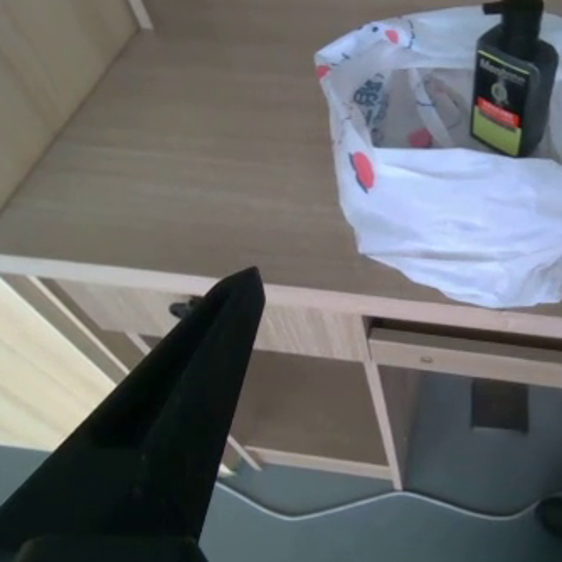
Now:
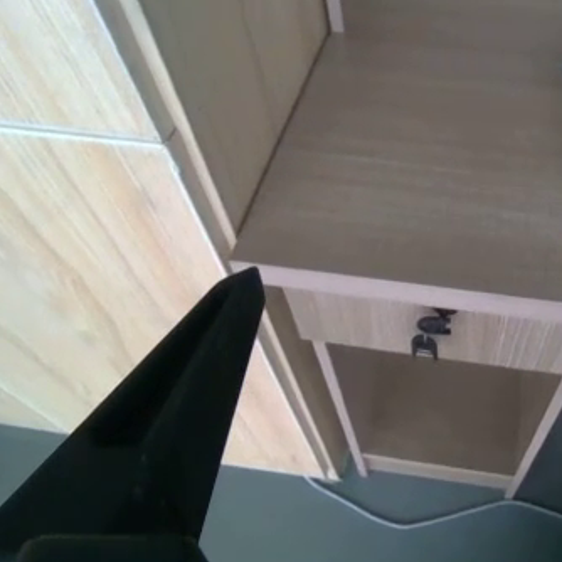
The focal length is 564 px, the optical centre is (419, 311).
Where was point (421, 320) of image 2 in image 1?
[171, 306]
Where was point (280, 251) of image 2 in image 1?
[27, 241]
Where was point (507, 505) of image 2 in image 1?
[397, 496]
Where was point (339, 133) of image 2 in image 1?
[117, 127]
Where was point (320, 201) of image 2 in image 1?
[79, 192]
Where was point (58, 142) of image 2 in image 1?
out of view
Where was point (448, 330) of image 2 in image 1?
hidden
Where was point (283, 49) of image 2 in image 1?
[54, 46]
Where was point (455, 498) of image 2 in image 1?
[346, 490]
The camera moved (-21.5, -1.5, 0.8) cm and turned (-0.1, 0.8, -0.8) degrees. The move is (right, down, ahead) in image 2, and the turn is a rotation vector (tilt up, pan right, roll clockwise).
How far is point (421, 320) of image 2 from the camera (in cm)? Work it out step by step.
Match in image 1: (171, 306)
Lens distortion: small
Corrected for the turn = (171, 306) rotated by (0.1, -0.8, 0.8) degrees = (162, 301)
Shift in x = 162 − 421 = -259 px
Pixels from centre = 162 − 419 = -257 px
Depth = (focal length × move right − pixels from centre × move ahead) ÷ shift = (564 × (-21.5) − (-257) × 0.8) ÷ (-259) = (-12126 − (-205.6)) ÷ (-259) = -11920.4 ÷ (-259) = 46.0 cm
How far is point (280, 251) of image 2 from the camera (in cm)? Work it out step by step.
Match in image 1: (27, 241)
Lens distortion: small
Corrected for the turn = (27, 241) rotated by (0.1, -0.8, 0.8) degrees = (16, 234)
Shift in x = 16 − 280 = -264 px
Pixels from centre = 16 − 419 = -403 px
Depth = (focal length × move right − pixels from centre × move ahead) ÷ shift = (564 × (-21.5) − (-403) × 0.8) ÷ (-264) = (-12126 − (-322.4)) ÷ (-264) = -11803.6 ÷ (-264) = 44.7 cm
